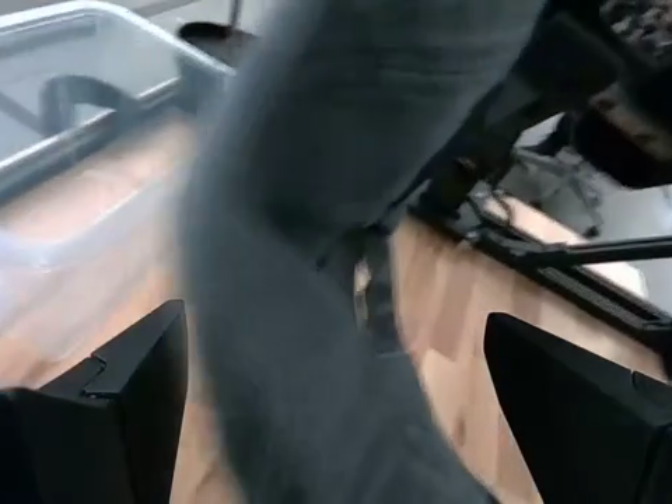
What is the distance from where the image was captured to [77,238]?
24.2 cm

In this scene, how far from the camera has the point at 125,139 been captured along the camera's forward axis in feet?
1.699

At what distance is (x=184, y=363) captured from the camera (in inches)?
3.78

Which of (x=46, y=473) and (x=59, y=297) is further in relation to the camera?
(x=59, y=297)

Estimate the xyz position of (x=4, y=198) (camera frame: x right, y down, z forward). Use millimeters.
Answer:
(-297, -48, 402)

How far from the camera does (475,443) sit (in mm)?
421

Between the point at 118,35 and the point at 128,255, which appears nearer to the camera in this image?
the point at 128,255

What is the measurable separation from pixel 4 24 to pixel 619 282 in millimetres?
832

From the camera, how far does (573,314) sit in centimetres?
63.8

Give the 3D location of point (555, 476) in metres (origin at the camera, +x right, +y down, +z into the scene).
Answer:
(0.039, 0.040, 0.080)

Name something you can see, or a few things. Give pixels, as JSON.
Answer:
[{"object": "grey cloth", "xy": [331, 210]}]

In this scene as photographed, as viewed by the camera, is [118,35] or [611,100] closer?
[611,100]

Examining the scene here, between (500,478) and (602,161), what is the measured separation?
32.2cm

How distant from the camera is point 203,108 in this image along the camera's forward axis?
44.7cm

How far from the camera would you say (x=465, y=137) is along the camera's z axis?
0.159 meters

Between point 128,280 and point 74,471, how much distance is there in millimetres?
358

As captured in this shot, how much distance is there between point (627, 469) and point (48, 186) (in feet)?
1.638

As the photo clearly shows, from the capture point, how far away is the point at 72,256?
0.769ft
